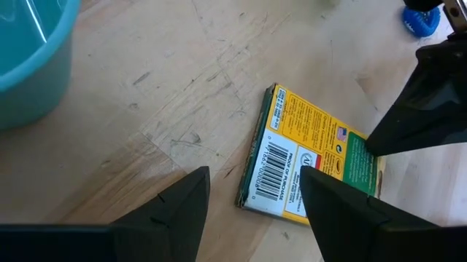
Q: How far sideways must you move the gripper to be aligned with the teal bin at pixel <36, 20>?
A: 3.4in left
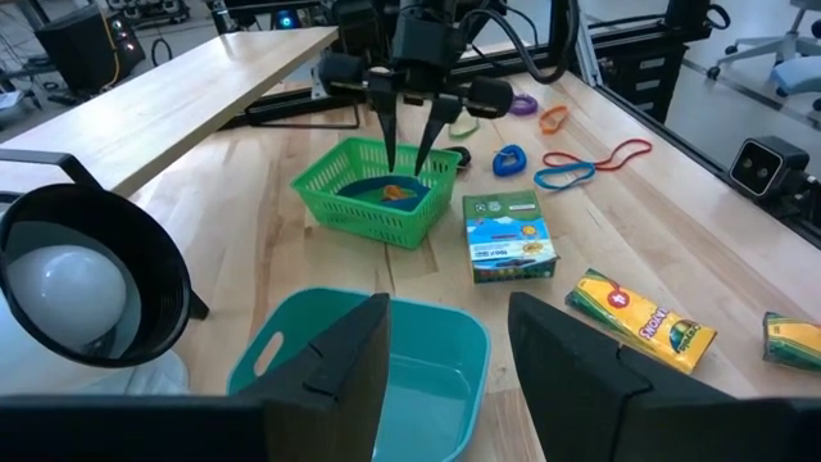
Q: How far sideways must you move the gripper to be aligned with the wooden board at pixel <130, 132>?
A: 10.4in left
